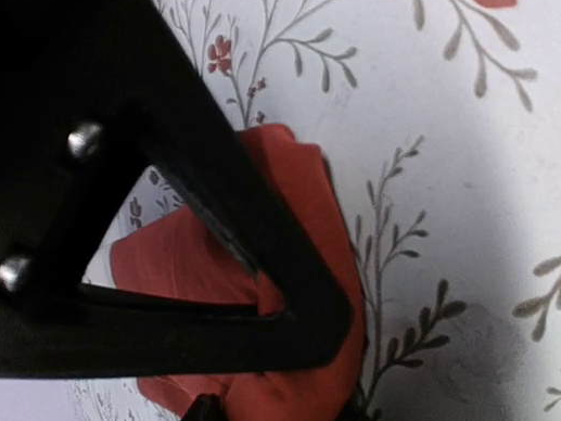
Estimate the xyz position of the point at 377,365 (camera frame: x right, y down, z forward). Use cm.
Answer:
(2.4, 3.8, 8.4)

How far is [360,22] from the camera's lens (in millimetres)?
81

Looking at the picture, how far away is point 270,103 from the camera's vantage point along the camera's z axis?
0.345 ft

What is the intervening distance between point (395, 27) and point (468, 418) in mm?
89

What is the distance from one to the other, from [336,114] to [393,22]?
0.088 feet

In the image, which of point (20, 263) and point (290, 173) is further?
point (290, 173)

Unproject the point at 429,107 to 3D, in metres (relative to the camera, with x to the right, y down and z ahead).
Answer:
(0.031, -0.022, 0.072)

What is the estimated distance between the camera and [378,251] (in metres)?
0.083

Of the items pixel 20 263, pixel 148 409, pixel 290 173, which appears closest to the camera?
pixel 20 263

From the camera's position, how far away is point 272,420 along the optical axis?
0.074 metres

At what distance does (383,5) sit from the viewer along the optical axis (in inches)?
3.00

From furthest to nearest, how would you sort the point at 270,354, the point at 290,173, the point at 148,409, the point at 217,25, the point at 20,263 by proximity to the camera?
the point at 148,409 > the point at 217,25 > the point at 290,173 > the point at 270,354 > the point at 20,263

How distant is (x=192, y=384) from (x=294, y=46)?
124 mm

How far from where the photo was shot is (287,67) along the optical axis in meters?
0.100

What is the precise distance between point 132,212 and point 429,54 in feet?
0.522

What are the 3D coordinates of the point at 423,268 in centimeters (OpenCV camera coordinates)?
(3.1, 1.2, 7.5)

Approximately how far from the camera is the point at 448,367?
70mm

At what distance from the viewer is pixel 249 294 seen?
107mm

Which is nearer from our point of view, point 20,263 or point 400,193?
point 20,263

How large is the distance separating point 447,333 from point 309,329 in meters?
0.030

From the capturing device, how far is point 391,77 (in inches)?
3.04

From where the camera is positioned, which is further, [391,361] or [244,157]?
[391,361]

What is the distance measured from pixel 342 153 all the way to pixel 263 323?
0.148ft
